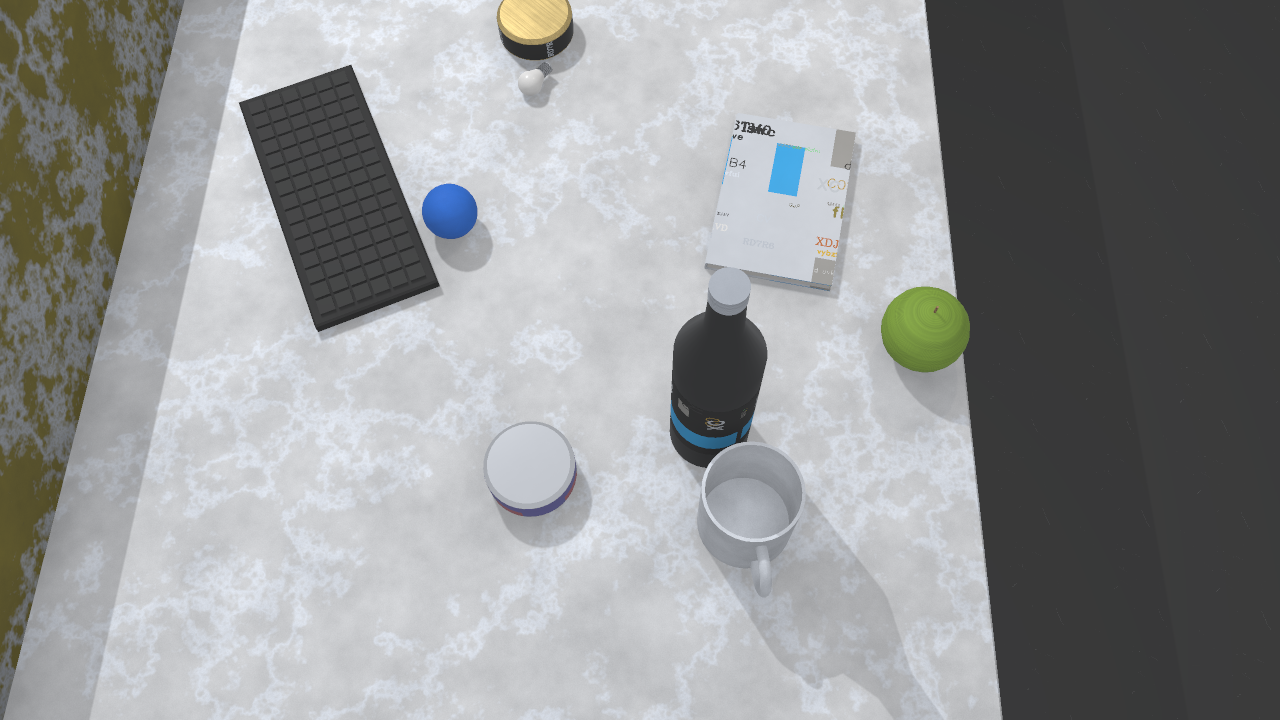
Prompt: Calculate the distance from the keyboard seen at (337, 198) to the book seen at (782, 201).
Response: 46.9 centimetres

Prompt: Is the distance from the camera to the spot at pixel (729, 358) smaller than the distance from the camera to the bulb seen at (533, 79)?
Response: Yes

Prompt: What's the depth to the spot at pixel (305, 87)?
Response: 116.8 centimetres

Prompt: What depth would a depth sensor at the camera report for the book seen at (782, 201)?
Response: 110.8 centimetres

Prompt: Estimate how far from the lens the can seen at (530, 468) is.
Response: 97.0 centimetres

